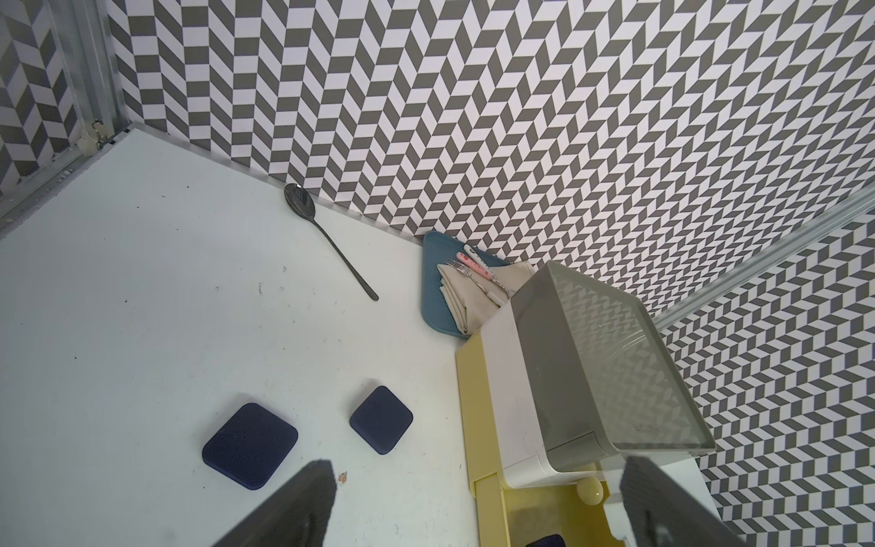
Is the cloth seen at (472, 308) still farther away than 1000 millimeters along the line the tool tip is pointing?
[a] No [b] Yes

[a] No

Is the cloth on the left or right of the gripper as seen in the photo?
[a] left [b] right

[b] right

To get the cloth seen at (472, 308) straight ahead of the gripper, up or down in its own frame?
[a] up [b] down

[b] down

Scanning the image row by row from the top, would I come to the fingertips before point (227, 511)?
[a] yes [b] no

[a] yes

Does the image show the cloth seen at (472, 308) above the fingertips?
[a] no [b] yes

[b] yes

